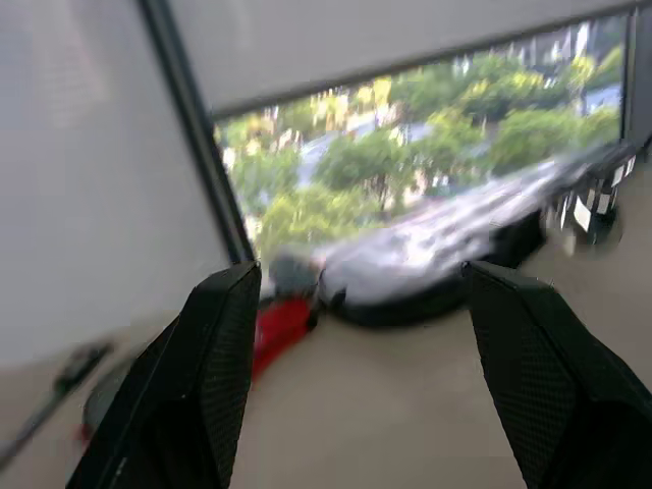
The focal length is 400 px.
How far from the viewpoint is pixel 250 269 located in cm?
9.3

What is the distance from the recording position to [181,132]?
79.5cm

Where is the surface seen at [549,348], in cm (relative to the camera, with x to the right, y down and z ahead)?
(3.5, 1.7, 6.6)

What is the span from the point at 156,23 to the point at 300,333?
60.9cm

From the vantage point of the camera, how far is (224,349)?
70mm

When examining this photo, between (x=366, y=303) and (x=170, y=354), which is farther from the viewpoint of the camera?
(x=366, y=303)

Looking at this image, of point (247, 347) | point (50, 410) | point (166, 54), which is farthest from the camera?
point (166, 54)

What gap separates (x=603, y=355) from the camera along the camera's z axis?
64mm

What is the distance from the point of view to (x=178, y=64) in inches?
29.28

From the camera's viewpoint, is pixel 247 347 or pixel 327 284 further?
pixel 327 284

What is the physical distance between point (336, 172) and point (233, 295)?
2.981ft

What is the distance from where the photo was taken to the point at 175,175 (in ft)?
2.665

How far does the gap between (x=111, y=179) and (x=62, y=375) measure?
373 millimetres

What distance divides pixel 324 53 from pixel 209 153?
1.076ft

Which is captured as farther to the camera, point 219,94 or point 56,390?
point 219,94

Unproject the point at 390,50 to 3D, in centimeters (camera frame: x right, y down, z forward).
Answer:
(12.7, -44.7, 90.9)

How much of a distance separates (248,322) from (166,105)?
80.5cm

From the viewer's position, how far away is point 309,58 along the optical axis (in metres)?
0.851

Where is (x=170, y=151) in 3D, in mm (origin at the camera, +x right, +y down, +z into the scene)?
(-328, -192, 799)

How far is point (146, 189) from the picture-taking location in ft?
2.603

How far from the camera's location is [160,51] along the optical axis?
2.384 feet

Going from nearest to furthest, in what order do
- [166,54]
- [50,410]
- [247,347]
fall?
[247,347] → [50,410] → [166,54]
